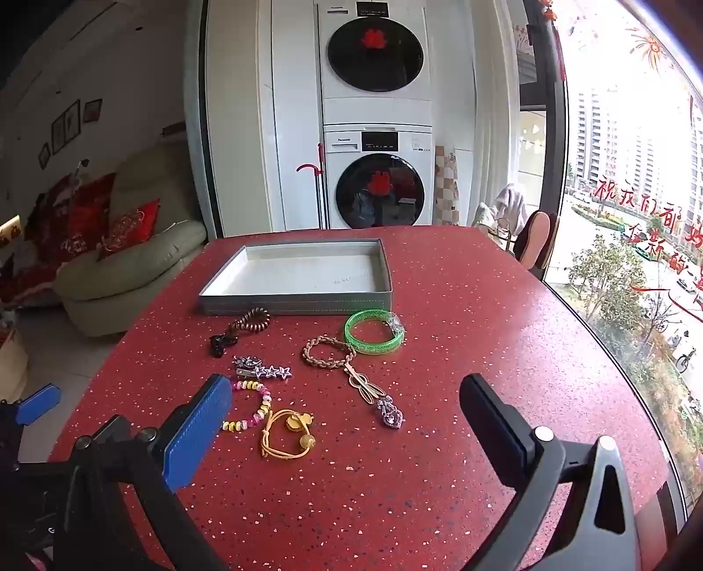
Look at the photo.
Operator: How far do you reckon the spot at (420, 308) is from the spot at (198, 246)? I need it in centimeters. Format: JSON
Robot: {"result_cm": 119.1}
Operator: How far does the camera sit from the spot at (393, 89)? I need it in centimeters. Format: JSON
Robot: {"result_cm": 107.1}
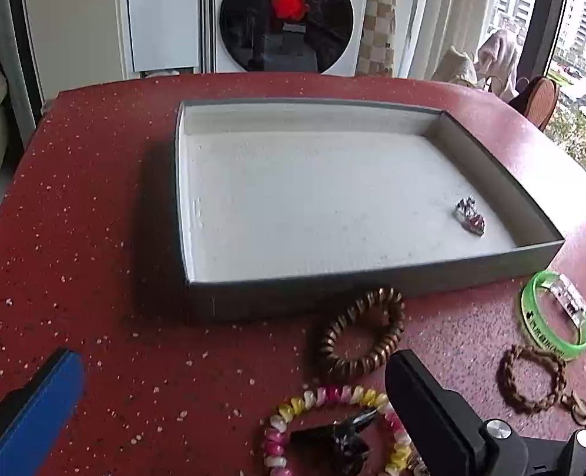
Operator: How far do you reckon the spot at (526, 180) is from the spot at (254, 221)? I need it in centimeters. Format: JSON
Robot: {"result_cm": 34.7}
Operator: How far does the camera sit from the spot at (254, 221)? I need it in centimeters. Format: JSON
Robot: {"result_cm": 24.9}
